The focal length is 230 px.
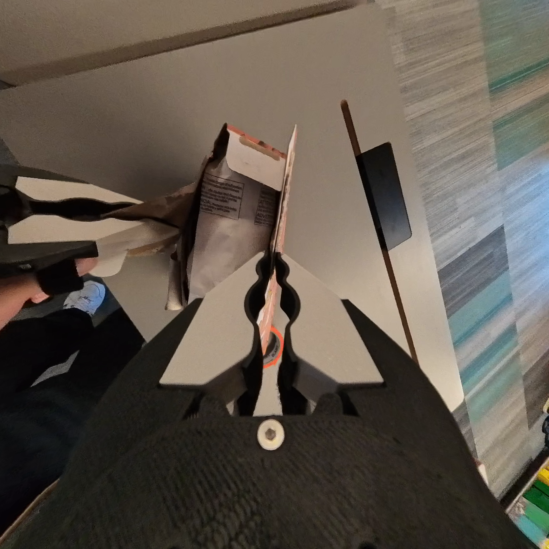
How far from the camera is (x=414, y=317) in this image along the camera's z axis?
69.9 centimetres

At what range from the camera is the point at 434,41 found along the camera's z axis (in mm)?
1502

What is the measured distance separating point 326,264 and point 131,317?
425mm

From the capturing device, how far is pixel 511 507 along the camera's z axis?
2.738m

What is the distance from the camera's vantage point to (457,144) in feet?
5.615

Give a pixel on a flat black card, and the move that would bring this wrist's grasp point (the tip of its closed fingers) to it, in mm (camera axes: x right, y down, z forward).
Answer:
(383, 193), offset (279, -195, 435)

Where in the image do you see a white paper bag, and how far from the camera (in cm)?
[228, 226], 19.8 cm

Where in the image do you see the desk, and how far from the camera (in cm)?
[148,124], 39.0 cm

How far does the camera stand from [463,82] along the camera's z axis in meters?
1.644

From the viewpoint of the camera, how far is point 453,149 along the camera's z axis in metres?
1.704

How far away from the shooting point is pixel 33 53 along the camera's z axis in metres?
0.355

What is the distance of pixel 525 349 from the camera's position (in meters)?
2.536

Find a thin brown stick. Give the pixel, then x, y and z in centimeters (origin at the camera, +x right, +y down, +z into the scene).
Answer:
[395, 287], at (34.1, 3.7, 65.2)

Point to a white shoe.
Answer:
[86, 294]

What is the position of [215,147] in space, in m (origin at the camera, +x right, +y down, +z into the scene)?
(-0.047, -0.100, 0.182)

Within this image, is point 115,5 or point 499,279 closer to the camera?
point 115,5

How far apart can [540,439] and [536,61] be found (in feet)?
14.114

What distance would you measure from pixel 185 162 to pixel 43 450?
0.525 m

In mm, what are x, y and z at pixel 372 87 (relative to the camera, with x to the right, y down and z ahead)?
(226, -431, 532)

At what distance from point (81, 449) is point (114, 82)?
0.511 meters

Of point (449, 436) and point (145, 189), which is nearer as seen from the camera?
point (449, 436)

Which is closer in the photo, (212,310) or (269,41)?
(212,310)
